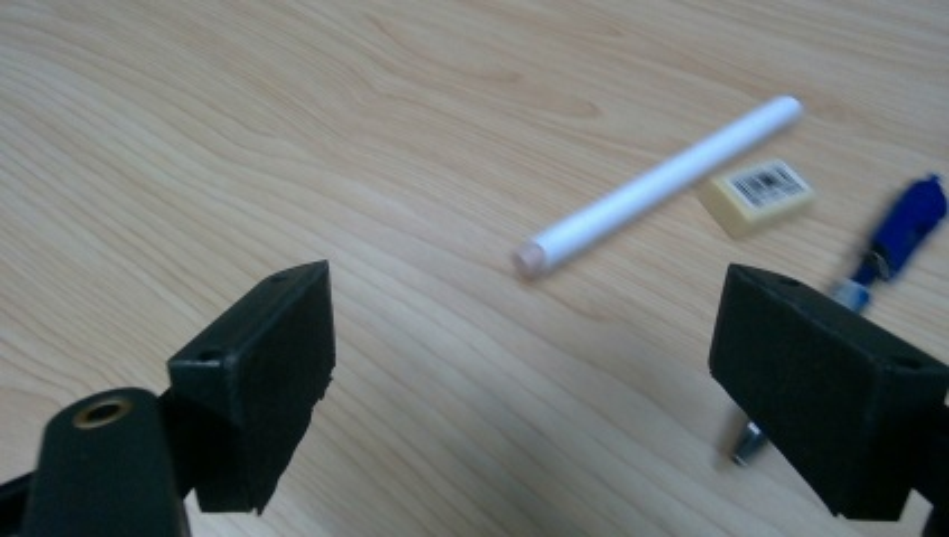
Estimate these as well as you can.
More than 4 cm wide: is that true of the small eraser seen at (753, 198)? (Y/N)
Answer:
N
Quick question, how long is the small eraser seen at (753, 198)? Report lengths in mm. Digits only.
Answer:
34
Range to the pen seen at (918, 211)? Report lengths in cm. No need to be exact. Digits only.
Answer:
17
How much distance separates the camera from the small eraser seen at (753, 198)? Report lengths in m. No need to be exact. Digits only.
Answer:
0.17
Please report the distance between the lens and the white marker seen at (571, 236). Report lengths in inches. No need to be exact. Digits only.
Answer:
7
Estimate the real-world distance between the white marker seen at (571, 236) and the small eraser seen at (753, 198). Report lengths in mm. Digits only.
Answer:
69
